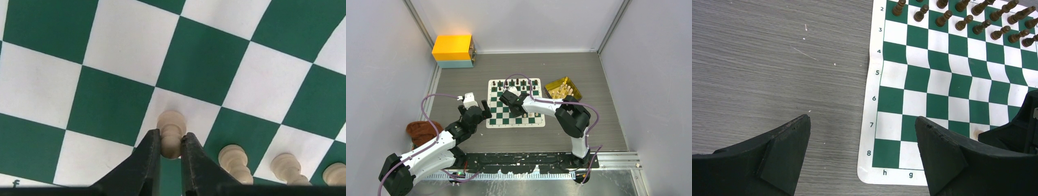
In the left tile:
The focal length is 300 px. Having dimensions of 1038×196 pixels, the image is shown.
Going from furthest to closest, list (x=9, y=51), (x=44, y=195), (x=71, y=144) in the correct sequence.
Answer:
(x=71, y=144) > (x=9, y=51) > (x=44, y=195)

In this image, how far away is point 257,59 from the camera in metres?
0.150

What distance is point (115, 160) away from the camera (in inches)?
6.53

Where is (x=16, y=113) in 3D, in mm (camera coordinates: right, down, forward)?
(-79, 8, 150)

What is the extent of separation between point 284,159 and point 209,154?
0.044 metres

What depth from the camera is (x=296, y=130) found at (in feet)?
0.551

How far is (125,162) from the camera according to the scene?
101 mm

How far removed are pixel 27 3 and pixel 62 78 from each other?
37mm

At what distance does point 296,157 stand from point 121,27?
4.88 inches

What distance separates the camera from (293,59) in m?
0.152

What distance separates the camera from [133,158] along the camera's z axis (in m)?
0.105

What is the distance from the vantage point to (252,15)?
0.461ft

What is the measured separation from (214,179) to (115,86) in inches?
3.25

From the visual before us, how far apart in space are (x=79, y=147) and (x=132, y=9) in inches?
3.10

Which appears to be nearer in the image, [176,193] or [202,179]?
[202,179]

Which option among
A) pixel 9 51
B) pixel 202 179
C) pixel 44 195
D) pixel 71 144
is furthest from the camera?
pixel 71 144

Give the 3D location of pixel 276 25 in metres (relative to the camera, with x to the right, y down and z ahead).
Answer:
(0.050, -0.035, 0.143)

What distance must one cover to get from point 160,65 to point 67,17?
0.048 m

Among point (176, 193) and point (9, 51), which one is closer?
point (9, 51)

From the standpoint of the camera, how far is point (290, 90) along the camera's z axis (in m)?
0.158

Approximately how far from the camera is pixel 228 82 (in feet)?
0.504

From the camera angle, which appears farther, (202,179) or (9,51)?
(9,51)

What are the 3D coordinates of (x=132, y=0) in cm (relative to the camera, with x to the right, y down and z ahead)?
(-1.8, -4.4, 13.5)
